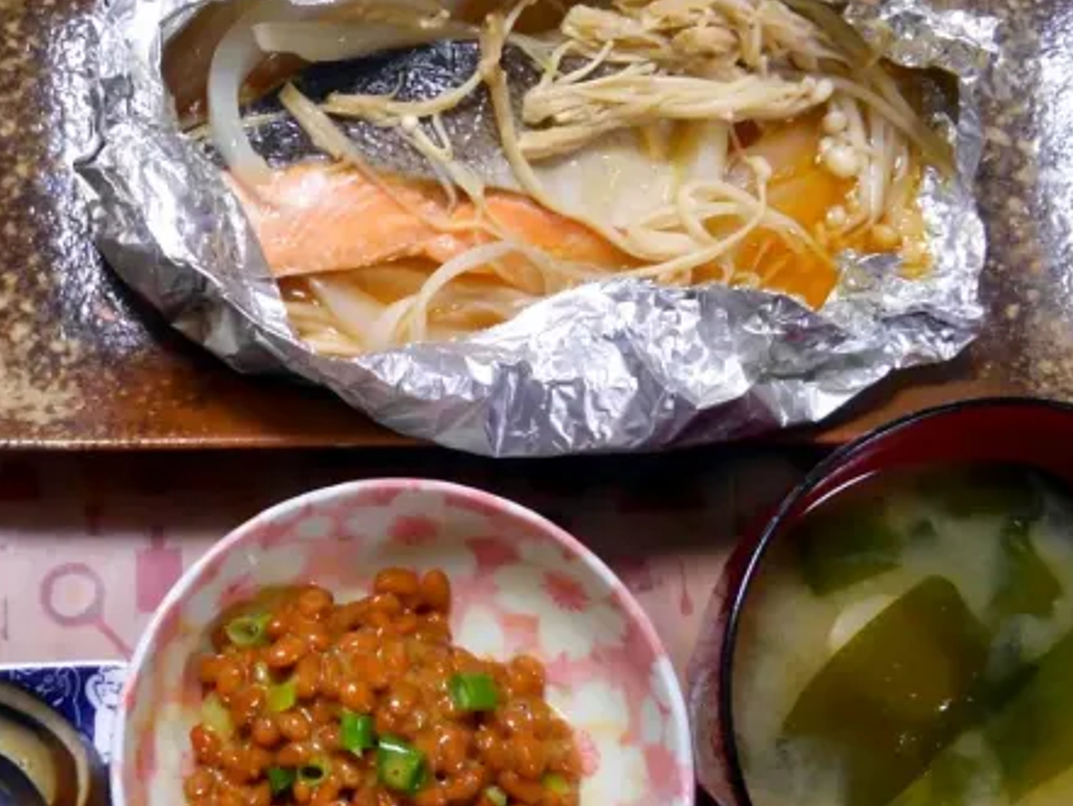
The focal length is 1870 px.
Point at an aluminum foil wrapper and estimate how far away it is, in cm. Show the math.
Location: (572, 332)
Endpoints: (76, 164), (981, 259)
Span in pixels = sqrt((981 - 76)**2 + (259 - 164)**2) = 910 px
True span ~ 17.9 cm
Distance = focal length * true span / span in pixels = 1870 * 17.9 / 910 = 36.8 cm
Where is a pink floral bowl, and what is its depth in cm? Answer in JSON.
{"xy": [492, 622], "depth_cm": 37.5}
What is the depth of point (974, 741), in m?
0.34
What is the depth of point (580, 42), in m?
0.40
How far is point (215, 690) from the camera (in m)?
0.36
